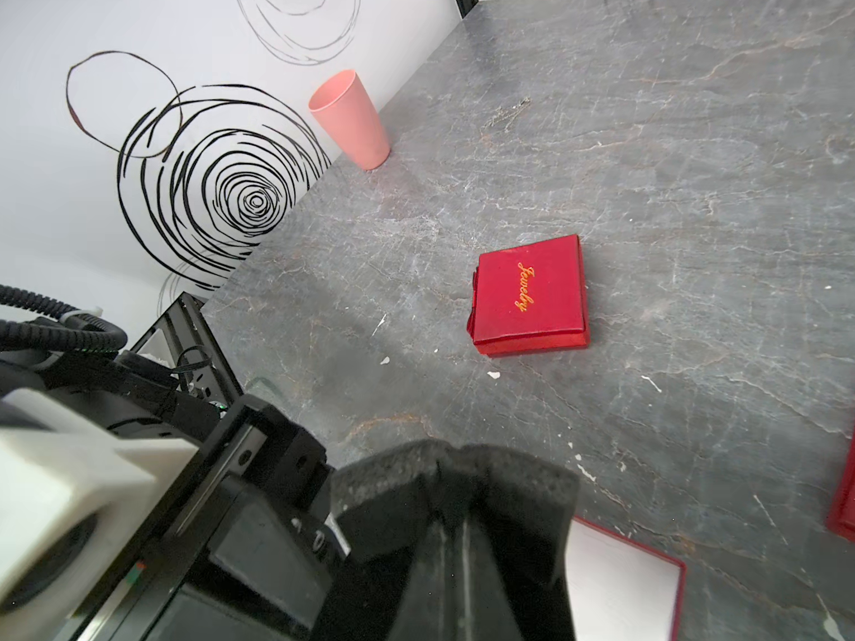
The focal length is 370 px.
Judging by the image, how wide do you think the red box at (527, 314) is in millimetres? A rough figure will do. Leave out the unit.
88
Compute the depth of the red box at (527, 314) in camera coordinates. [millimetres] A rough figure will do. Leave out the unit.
286
